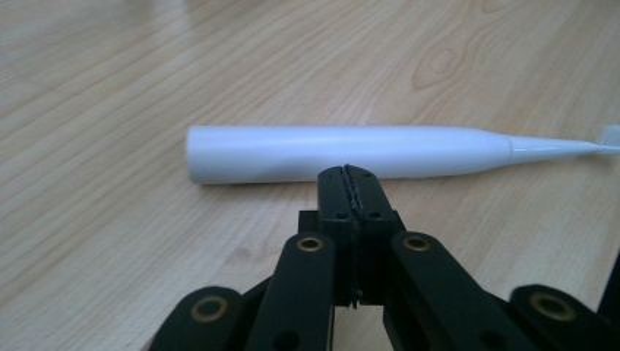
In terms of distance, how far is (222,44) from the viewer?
18.0 centimetres

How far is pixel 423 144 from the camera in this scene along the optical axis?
0.15 meters

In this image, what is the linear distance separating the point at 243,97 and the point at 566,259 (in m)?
0.18

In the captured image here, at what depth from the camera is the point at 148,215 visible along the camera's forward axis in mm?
136

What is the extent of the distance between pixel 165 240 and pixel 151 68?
0.310 ft

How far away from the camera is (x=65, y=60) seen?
0.16 meters

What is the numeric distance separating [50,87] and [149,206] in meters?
0.08

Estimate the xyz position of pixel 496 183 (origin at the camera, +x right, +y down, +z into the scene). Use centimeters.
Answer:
(9.7, 0.4, 16.4)

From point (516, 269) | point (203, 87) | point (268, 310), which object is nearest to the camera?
point (268, 310)

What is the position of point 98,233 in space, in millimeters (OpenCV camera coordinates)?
(-87, 24, 130)

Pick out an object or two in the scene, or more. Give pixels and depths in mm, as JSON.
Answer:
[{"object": "toothbrush", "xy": [344, 152], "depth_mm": 141}]

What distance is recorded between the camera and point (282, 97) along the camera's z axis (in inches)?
6.69

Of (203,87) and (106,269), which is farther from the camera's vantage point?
(203,87)

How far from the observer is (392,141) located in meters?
0.15

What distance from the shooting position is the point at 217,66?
0.17 meters

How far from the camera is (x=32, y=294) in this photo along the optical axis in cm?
11.9

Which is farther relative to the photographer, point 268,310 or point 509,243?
point 509,243
